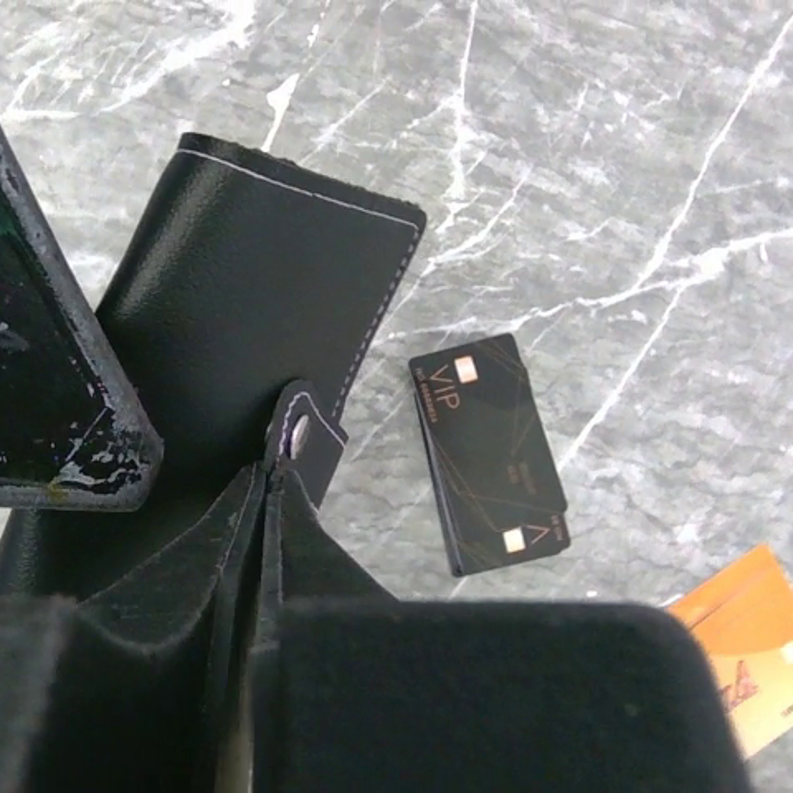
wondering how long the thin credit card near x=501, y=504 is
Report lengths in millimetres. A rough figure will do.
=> 100 mm
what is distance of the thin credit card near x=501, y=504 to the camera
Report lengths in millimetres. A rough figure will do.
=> 319 mm
